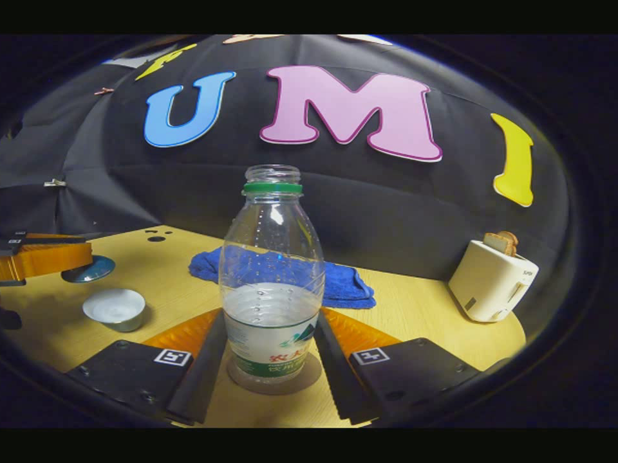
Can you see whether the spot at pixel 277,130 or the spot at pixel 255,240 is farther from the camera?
The more distant is the spot at pixel 277,130.

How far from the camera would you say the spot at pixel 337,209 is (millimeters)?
It's about 473mm away.

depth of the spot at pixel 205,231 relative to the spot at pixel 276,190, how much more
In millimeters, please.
It's 482mm deeper.

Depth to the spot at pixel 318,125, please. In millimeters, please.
380mm.

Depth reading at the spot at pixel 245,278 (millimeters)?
Maybe 95mm.

